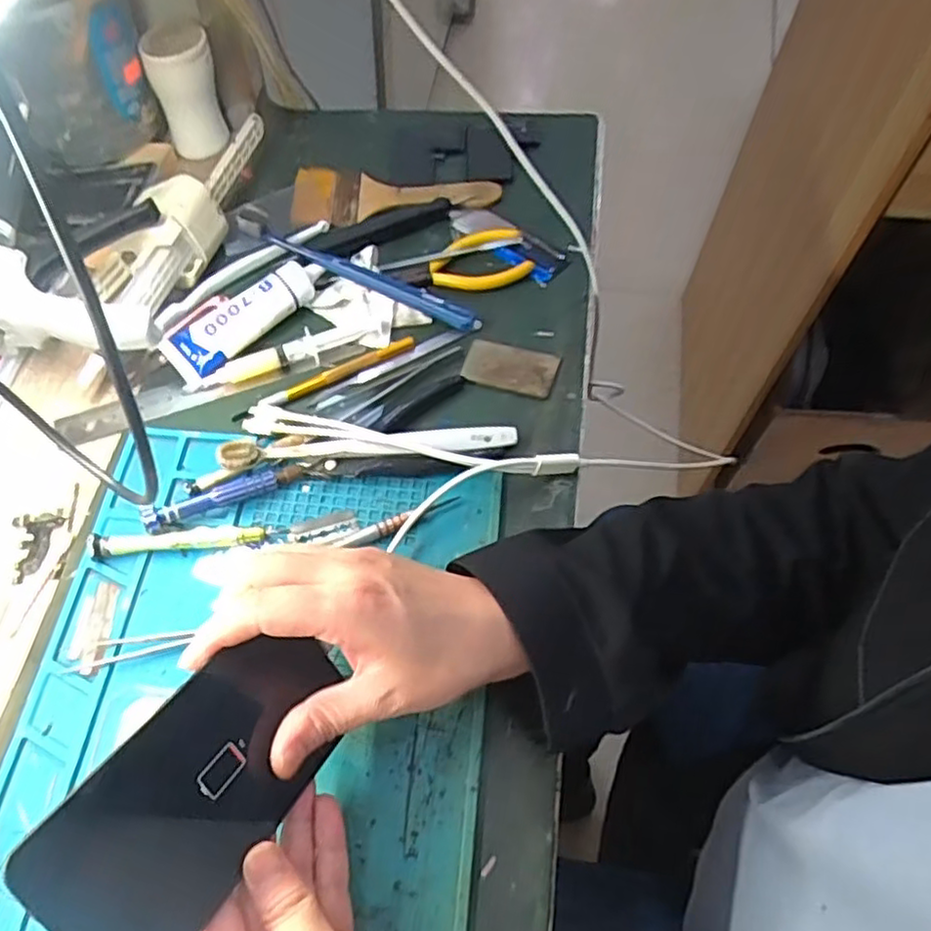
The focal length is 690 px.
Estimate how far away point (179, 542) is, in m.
0.410
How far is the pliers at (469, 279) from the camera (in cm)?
50.6
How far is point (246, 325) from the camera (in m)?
0.480
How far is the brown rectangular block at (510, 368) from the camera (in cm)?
46.6
